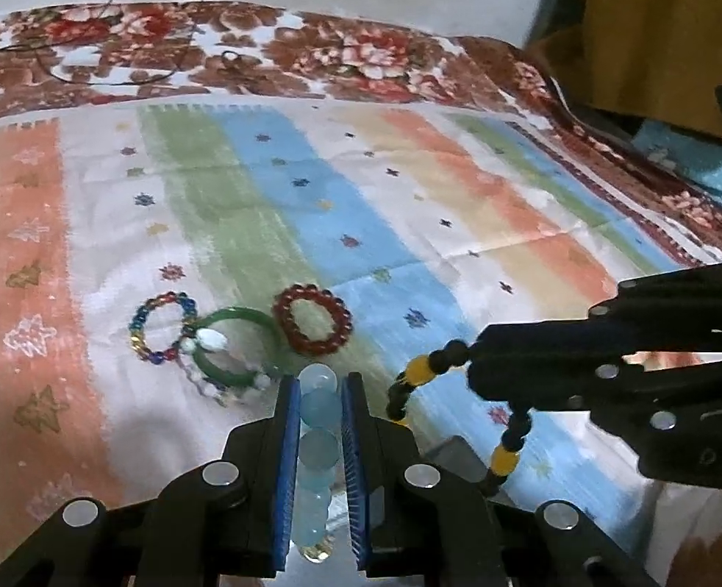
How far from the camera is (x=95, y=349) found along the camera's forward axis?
289mm

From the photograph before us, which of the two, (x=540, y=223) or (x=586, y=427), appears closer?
(x=586, y=427)

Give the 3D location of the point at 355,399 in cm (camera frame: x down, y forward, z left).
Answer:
(2.6, 10.7, 0.1)

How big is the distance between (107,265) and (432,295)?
1.016ft

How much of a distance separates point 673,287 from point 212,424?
0.900ft

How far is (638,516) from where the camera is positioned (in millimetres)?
304

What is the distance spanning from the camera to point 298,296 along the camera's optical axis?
39.6 cm

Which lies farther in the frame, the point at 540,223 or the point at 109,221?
the point at 540,223

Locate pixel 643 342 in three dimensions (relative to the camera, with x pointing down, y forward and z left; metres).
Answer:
(0.018, 0.142, -0.105)

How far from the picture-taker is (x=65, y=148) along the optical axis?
449mm

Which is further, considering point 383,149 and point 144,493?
point 383,149

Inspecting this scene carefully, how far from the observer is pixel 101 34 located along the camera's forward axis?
0.693m

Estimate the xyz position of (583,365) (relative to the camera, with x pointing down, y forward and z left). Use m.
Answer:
(0.023, 0.133, -0.072)

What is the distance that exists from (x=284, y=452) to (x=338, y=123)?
0.688 meters

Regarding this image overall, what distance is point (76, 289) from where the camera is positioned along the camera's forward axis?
319 millimetres

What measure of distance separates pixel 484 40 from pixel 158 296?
125.7cm

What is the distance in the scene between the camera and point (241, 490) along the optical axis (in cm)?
7.5

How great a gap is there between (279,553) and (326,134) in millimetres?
656

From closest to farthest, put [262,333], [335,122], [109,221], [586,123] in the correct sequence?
[262,333], [109,221], [335,122], [586,123]

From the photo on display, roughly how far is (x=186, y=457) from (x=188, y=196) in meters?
0.299

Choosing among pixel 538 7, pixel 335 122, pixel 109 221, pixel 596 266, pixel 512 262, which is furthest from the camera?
pixel 538 7

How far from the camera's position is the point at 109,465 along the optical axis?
0.233 m

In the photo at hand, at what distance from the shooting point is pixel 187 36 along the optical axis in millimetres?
777
